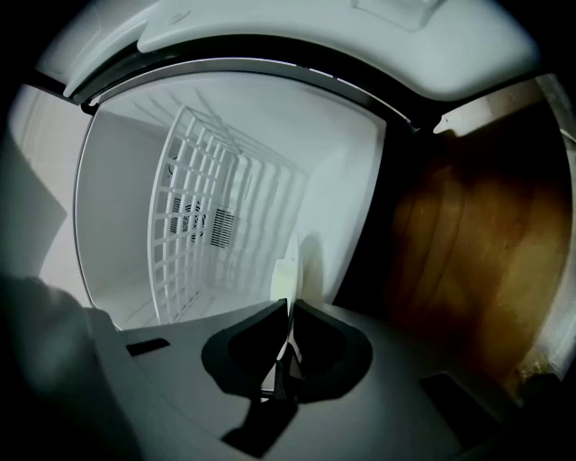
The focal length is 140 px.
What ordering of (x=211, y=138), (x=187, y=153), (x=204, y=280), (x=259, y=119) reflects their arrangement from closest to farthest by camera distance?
(x=259, y=119) < (x=211, y=138) < (x=187, y=153) < (x=204, y=280)

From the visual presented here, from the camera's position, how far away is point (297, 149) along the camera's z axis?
189 mm

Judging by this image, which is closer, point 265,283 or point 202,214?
point 202,214

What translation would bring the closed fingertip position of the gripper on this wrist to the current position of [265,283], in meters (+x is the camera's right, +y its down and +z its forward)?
(-0.052, 0.074, 0.219)

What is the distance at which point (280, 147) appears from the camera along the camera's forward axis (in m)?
0.19

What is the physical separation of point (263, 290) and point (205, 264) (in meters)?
0.16

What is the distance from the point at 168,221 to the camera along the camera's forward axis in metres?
0.16

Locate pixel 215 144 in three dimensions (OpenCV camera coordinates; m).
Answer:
(-0.142, -0.168, 0.215)

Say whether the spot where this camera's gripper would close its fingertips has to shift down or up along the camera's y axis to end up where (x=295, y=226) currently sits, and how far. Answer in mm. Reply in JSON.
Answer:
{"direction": "up", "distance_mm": 66}

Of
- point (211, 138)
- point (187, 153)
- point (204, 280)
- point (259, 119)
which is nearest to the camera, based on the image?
point (259, 119)

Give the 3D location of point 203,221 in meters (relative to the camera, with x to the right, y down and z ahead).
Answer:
(-0.194, -0.023, 0.277)

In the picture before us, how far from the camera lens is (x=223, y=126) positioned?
155 mm

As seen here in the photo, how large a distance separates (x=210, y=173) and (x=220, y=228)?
0.13m

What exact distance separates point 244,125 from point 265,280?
0.32m

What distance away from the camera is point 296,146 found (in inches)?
7.07

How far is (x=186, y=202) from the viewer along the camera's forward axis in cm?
27.9

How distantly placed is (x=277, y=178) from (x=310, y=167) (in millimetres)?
78

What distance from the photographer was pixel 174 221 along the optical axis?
0.29 m

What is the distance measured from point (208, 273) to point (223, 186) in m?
0.22

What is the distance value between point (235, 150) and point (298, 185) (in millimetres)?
153

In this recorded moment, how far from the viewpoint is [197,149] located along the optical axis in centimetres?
17.2

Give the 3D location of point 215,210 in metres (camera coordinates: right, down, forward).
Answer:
(-0.172, -0.051, 0.291)

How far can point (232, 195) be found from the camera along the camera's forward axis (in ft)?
0.95

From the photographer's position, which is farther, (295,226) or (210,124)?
(295,226)

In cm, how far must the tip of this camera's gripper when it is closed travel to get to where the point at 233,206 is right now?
24.9
